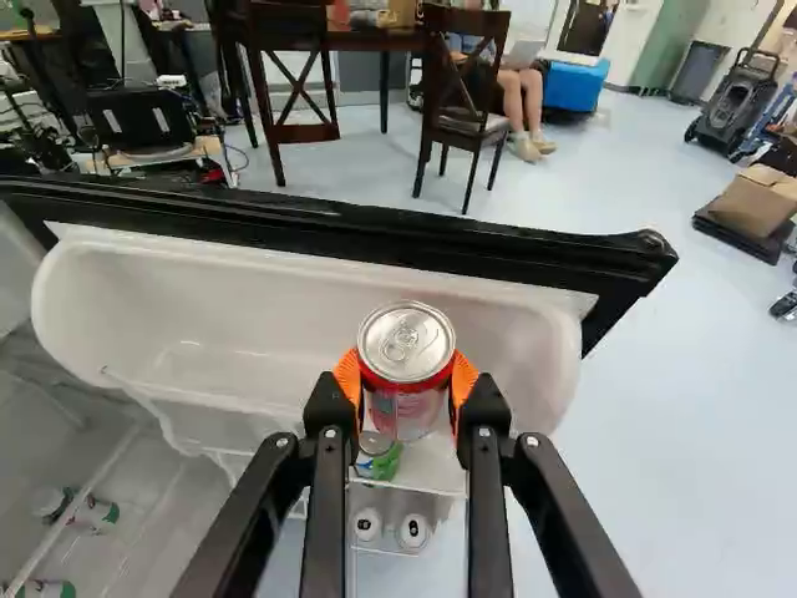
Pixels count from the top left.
more distant of the drink can at pixel <405, 336> / the green can at pixel <380, 451> - The green can
the drink can at pixel <405, 336> width, estimated - 5 cm
